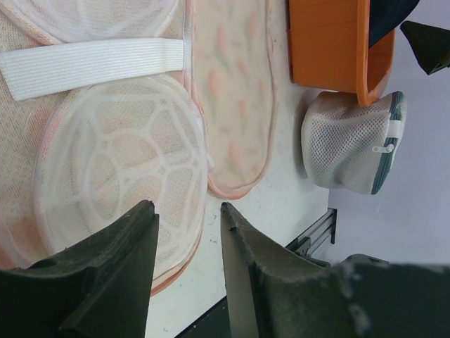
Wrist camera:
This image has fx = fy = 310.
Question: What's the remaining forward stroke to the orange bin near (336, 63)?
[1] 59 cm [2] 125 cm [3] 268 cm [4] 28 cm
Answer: 4

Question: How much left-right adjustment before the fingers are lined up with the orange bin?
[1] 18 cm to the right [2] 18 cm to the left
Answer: 1

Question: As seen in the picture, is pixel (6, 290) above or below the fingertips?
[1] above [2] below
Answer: 2

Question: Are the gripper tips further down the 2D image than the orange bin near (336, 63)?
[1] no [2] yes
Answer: 2

